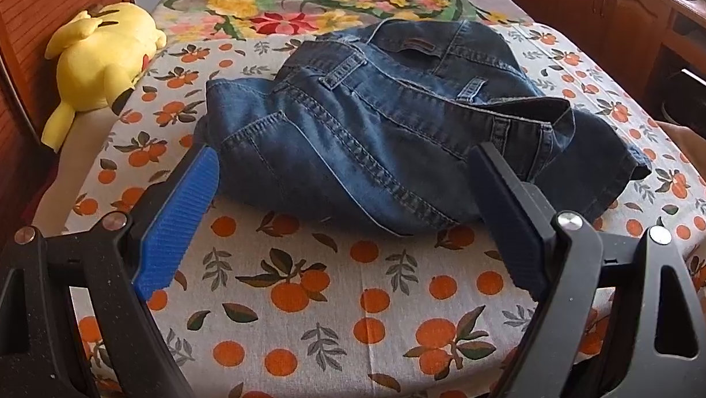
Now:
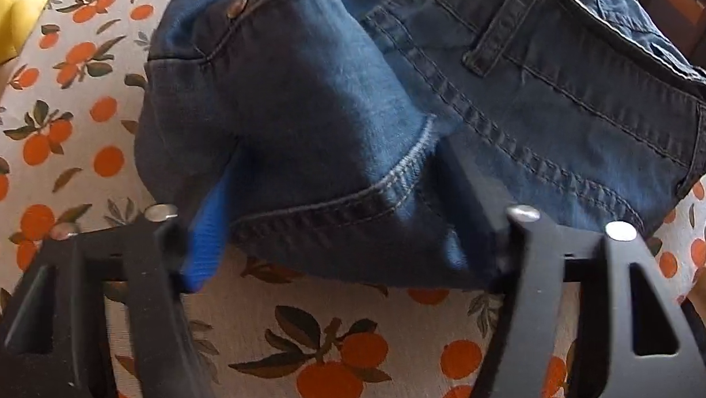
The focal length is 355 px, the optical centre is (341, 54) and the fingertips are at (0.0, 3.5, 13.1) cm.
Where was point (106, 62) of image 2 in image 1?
[192, 115]
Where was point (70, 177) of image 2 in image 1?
[162, 174]
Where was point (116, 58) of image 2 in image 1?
[198, 113]
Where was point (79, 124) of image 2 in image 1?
[171, 147]
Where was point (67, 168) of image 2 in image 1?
[160, 170]
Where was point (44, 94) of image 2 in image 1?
[146, 128]
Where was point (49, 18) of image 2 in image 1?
[148, 82]
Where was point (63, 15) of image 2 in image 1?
[159, 81]
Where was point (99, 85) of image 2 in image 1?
[186, 127]
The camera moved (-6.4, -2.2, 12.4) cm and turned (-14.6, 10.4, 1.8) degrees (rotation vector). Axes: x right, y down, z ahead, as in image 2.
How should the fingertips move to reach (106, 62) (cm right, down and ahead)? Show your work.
In image 1: (192, 115)
Lens distortion: too large to triangulate
Depth by eye ≈ 19.6 cm
Right of the camera ≈ -15.4 cm
Down from the camera ≈ 0.5 cm
From the fingertips = (right, down, depth) - fingertips = (-15.4, 0.5, 19.6) - (0.0, 3.5, 13.1) = (-15.4, -3.0, 6.5) cm
If I closed now, would that point be between the fingertips? no
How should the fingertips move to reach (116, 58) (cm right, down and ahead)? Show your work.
In image 1: (198, 113)
Lens distortion: too large to triangulate
Depth by eye ≈ 19.9 cm
Right of the camera ≈ -14.7 cm
Down from the camera ≈ 0.3 cm
From the fingertips = (right, down, depth) - fingertips = (-14.7, 0.3, 19.9) - (0.0, 3.5, 13.1) = (-14.7, -3.2, 6.8) cm
If I closed now, would that point be between the fingertips? no
